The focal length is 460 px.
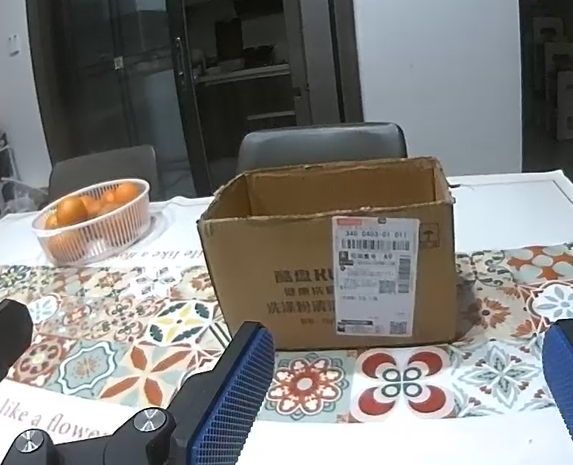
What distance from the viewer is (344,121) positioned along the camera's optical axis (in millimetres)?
1670

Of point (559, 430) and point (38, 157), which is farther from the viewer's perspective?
point (38, 157)

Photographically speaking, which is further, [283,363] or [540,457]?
[283,363]

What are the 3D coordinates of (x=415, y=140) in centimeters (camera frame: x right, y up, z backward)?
(46.0, 33.4, -158.7)

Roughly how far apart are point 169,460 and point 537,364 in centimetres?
37.8

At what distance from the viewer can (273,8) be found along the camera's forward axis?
3.489 meters

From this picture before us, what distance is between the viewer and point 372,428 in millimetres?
347

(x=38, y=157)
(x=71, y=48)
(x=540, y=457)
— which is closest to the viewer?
(x=540, y=457)

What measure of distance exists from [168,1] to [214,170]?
1959 mm

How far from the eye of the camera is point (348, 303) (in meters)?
0.416

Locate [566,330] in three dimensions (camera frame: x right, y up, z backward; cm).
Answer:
(6.9, -2.6, -9.8)

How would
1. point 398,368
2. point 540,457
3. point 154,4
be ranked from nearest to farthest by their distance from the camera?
point 540,457
point 398,368
point 154,4

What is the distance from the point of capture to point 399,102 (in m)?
1.543

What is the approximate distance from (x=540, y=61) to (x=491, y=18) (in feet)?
7.633

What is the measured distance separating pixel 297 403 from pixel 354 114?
1.387 metres

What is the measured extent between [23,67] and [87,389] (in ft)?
6.695

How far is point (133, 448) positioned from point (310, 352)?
38.5 cm

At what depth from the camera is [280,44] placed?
3678 millimetres

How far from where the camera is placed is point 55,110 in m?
2.010

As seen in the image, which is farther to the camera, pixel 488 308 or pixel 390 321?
pixel 488 308

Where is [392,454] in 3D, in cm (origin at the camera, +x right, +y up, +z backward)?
(7.2, -17.3, -31.8)

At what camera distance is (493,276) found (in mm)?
504

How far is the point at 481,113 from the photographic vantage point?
4.851 feet
